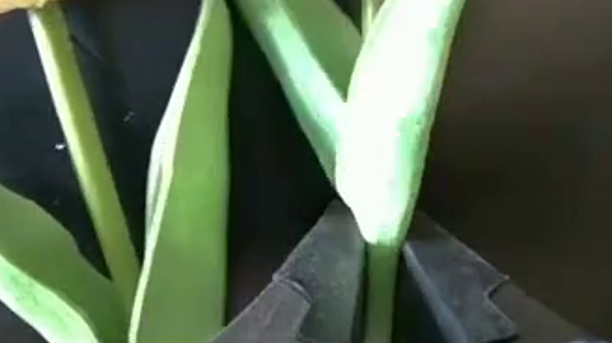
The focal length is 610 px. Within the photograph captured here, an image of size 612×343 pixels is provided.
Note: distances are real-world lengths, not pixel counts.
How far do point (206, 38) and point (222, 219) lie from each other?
0.03 meters

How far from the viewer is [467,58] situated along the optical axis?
0.331 feet

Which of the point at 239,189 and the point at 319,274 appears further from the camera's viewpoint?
the point at 239,189

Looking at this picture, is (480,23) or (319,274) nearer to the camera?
(319,274)

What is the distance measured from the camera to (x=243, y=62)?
9.9 centimetres

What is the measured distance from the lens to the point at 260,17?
90 mm

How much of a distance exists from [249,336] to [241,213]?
0.04 m

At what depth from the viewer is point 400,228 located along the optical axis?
88 mm

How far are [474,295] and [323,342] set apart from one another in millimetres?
20

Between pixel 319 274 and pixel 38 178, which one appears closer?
pixel 319 274

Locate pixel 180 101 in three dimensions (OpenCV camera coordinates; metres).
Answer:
(-0.019, -0.011, 0.090)

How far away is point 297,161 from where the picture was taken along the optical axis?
0.10 m

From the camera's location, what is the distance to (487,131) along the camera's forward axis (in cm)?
10.5

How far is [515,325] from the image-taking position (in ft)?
0.21

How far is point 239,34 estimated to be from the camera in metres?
0.10

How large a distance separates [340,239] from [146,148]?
0.124 feet

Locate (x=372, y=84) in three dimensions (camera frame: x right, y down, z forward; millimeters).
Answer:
(9, -12, 84)

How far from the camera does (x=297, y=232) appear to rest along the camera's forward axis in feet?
0.35

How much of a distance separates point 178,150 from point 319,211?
2.9 centimetres

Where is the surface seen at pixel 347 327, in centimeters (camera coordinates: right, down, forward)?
(0.4, 1.6, 6.5)
